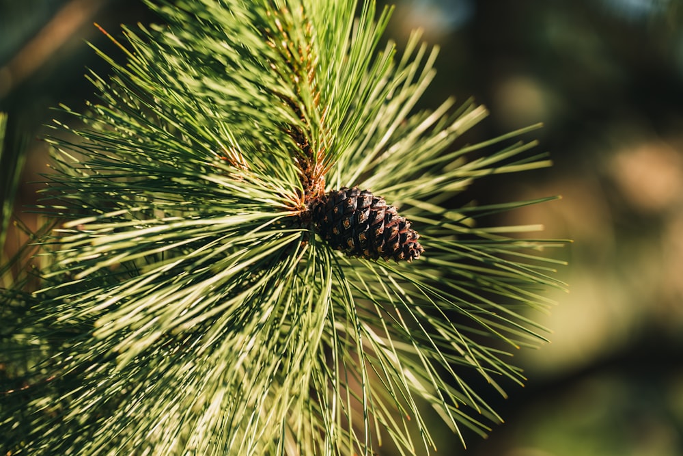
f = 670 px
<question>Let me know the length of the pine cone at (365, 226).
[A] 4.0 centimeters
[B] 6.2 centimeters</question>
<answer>B</answer>
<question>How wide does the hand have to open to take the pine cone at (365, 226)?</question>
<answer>3.3 centimeters</answer>
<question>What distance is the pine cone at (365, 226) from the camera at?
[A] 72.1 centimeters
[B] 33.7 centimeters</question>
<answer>B</answer>
